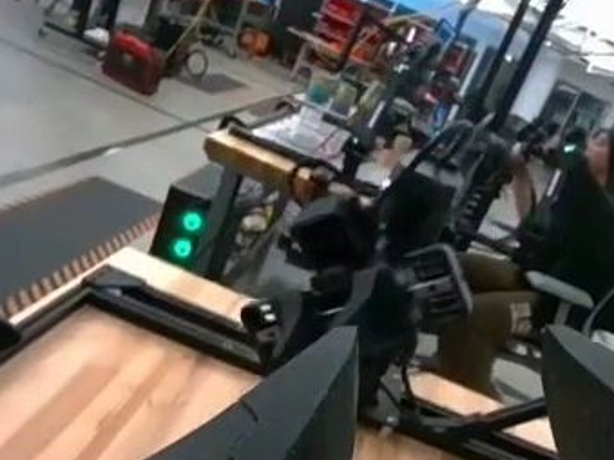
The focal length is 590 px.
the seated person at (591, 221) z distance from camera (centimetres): 188.7
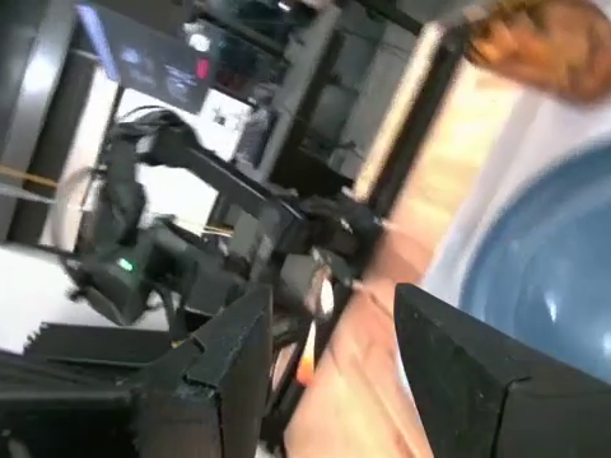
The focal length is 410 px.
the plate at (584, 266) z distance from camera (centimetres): 32.6
